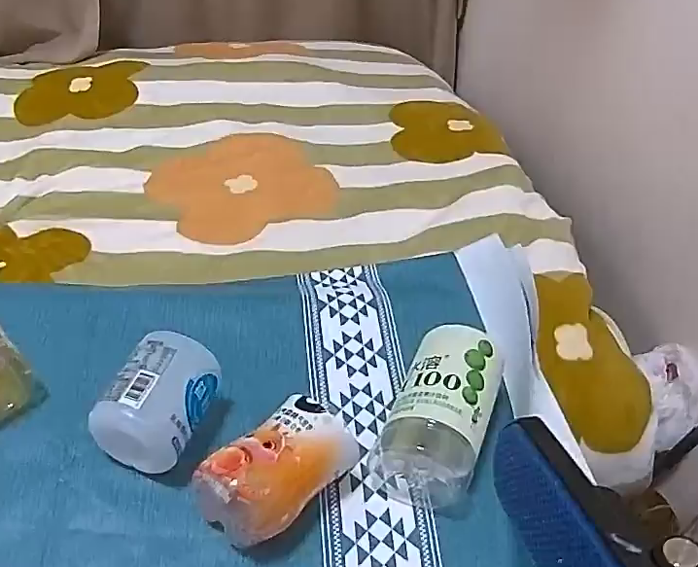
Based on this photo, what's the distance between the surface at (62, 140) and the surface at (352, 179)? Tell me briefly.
Looks like 51.1 cm.
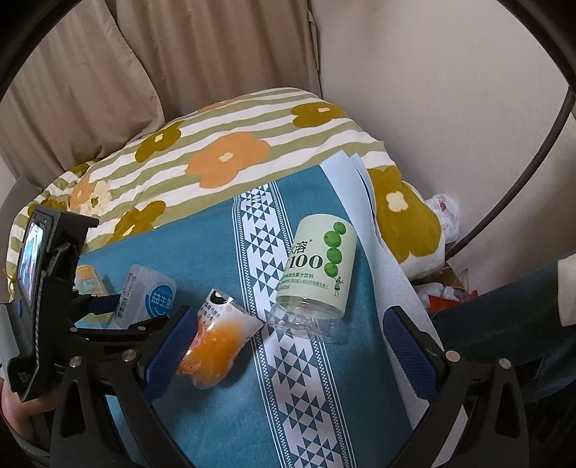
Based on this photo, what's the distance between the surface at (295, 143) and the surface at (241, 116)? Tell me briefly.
Looks like 35.0 cm.
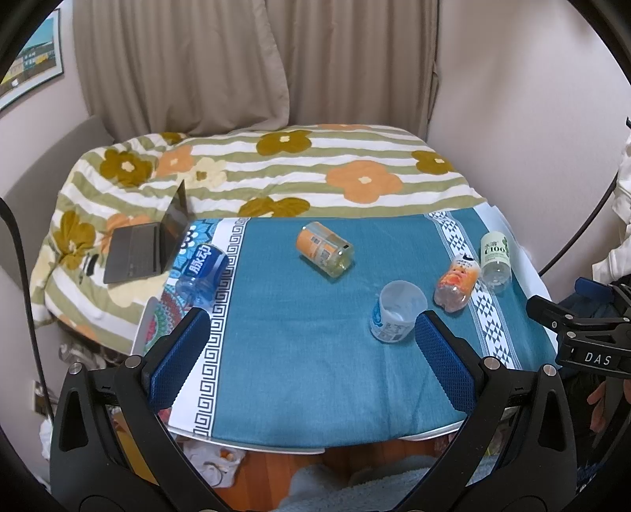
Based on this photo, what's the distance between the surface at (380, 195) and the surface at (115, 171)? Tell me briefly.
Looks like 118.4 cm.
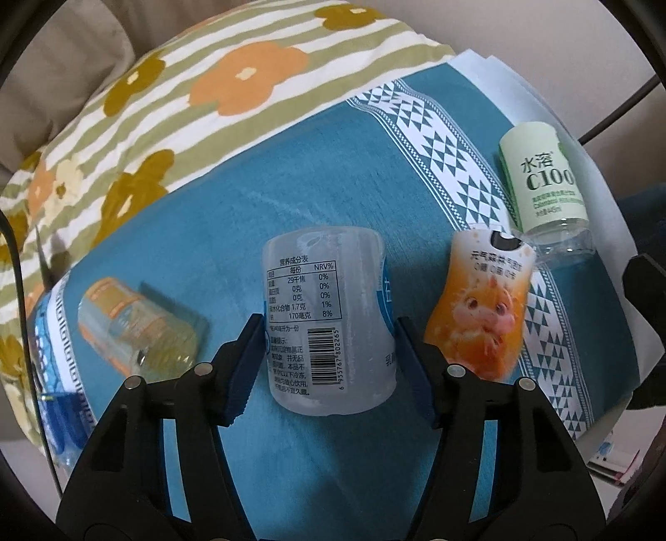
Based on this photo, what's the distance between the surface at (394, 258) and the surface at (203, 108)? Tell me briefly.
Looks like 52.8 cm.
